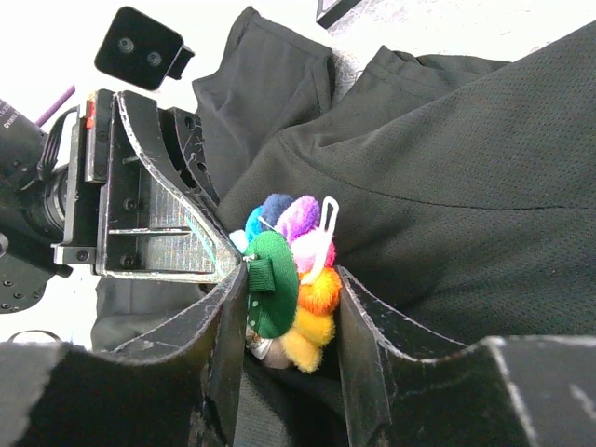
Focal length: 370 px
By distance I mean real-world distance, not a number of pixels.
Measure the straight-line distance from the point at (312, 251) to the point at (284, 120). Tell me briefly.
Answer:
Roughly 15 cm.
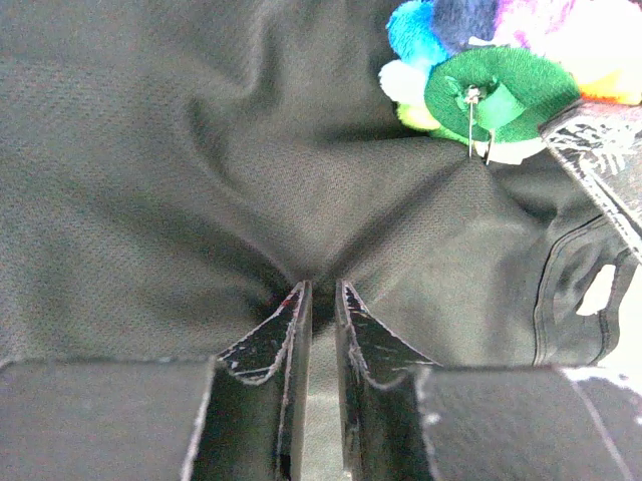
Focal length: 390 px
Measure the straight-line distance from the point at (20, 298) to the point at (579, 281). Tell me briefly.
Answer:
Roughly 25 cm.
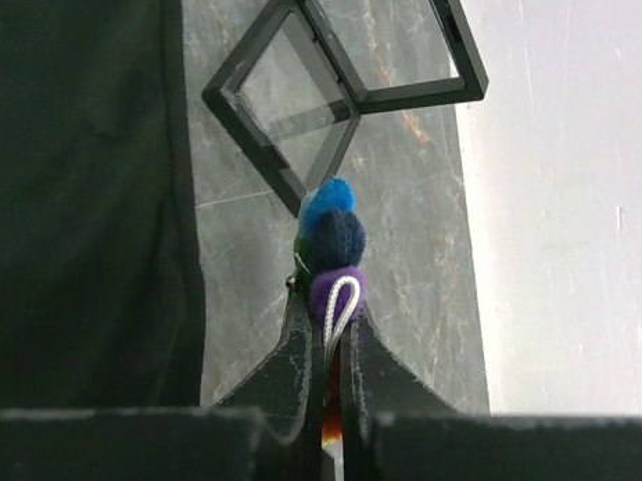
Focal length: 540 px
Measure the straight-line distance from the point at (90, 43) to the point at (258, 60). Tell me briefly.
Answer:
Roughly 7 cm.
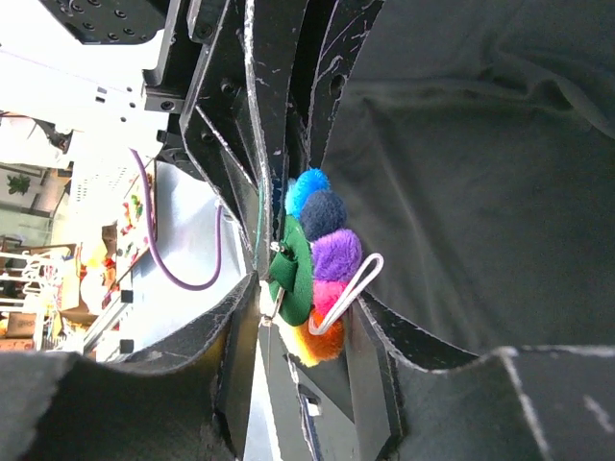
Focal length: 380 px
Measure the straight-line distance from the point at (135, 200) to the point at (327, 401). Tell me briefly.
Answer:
Roughly 65 cm.
